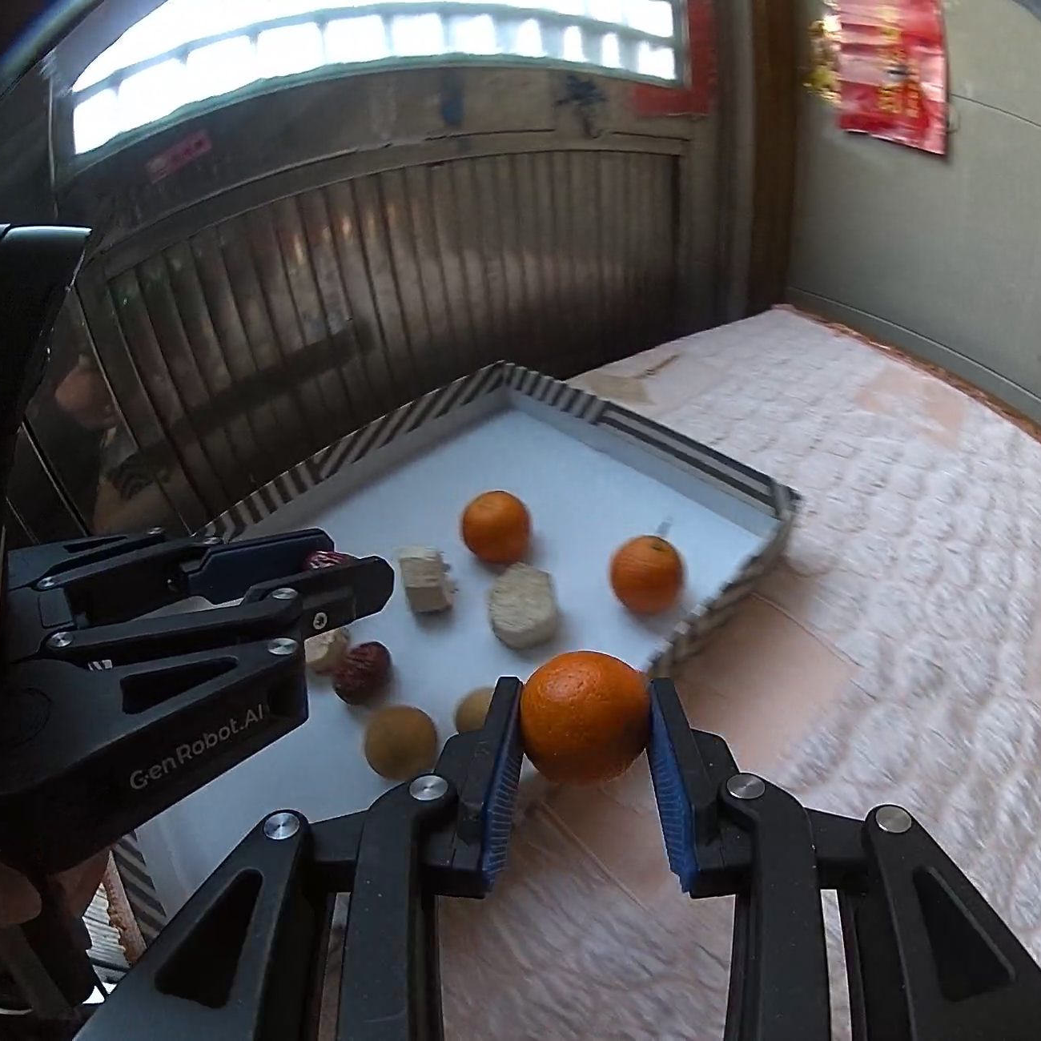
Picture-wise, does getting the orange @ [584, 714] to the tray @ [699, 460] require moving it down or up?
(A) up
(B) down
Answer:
A
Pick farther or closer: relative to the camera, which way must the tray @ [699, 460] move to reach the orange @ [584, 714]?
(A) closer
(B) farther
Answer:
A
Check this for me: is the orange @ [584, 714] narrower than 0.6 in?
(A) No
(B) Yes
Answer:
A
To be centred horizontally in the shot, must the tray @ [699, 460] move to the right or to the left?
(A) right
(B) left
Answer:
B
